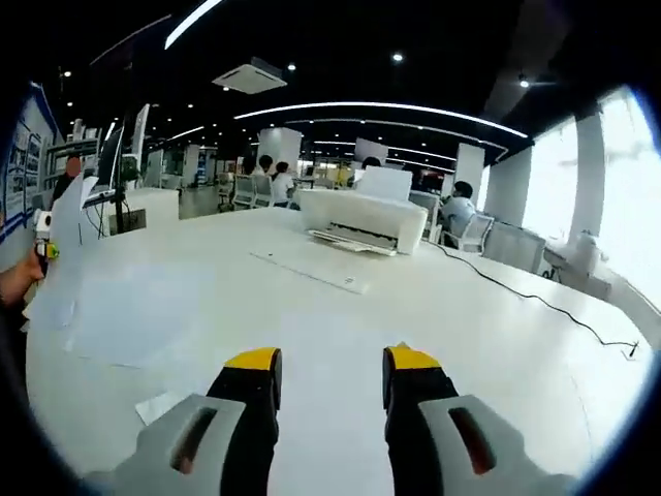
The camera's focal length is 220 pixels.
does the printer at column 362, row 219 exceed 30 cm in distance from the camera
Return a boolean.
true
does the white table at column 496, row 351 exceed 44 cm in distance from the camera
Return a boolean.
false
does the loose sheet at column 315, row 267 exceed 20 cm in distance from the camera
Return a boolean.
true
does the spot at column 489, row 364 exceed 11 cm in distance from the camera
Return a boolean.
true
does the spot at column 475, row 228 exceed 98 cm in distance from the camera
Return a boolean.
true
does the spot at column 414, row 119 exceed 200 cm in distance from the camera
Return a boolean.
true
